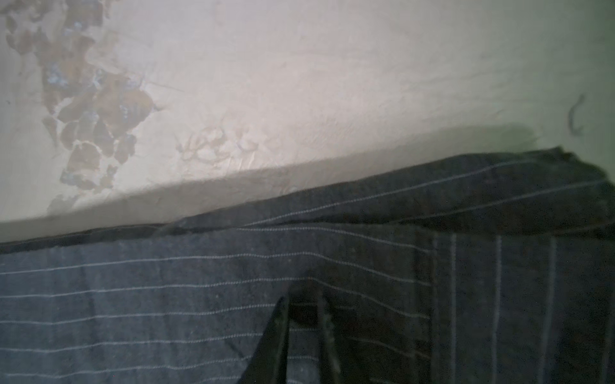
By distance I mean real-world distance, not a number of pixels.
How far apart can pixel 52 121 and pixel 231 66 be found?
146 mm

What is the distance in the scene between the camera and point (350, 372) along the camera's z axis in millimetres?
58

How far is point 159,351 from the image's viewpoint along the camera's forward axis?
10.8 centimetres

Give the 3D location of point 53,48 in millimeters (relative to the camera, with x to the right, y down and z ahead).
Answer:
(-185, -98, 159)

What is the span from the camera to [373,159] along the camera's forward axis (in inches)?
4.25

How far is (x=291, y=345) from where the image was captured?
9.5 centimetres

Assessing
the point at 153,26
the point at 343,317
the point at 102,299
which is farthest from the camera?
the point at 153,26

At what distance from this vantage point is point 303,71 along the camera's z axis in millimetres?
117

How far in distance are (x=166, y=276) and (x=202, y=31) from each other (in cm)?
13.3

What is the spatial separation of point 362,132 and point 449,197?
0.047m

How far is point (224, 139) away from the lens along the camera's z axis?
0.126m

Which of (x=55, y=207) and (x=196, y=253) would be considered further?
(x=55, y=207)

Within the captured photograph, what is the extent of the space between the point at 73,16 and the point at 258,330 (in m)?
0.236

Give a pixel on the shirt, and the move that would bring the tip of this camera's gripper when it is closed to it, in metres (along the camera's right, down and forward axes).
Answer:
(166, 299), offset (-0.067, 0.001, 0.013)

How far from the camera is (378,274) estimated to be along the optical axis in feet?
0.285

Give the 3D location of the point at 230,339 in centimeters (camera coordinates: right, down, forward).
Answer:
(-3.4, 6.6, 10.1)

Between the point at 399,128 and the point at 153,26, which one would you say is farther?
the point at 153,26

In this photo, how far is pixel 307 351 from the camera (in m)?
0.093
